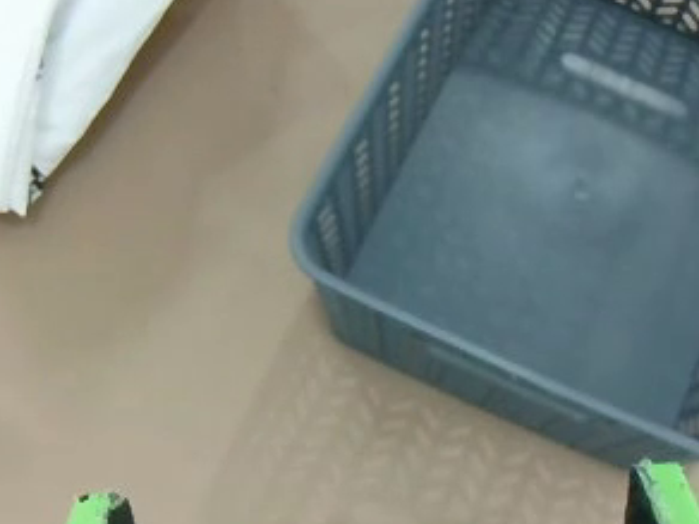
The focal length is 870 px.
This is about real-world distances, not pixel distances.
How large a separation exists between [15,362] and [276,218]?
0.17 m

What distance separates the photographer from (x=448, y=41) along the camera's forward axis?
0.48 meters

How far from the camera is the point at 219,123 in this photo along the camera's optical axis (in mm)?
516

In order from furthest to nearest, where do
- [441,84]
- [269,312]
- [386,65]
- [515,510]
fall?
[441,84], [269,312], [515,510], [386,65]

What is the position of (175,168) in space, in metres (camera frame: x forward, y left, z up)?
(0.506, 0.103, 0.055)

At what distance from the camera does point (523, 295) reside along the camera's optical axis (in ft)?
1.56

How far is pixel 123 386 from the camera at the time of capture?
463mm

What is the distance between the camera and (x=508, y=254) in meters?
0.48

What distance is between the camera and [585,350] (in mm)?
465

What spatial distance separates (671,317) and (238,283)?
245 mm

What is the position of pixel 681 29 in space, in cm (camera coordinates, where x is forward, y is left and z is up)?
(53.3, -21.6, 15.5)

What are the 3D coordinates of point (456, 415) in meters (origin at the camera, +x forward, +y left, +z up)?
(0.456, -0.056, -0.081)

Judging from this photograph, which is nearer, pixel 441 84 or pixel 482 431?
pixel 482 431

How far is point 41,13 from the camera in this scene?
42.8 centimetres

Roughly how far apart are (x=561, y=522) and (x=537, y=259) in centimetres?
14.7

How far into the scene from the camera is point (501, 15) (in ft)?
1.77

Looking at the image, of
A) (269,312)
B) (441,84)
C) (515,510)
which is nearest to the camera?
(515,510)

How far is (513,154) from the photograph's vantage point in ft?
1.66

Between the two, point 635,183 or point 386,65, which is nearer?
point 386,65

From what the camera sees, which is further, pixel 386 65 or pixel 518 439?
pixel 518 439

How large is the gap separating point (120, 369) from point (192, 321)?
48 millimetres

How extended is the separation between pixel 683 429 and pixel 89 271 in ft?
1.12

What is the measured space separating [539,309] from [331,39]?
0.698ft
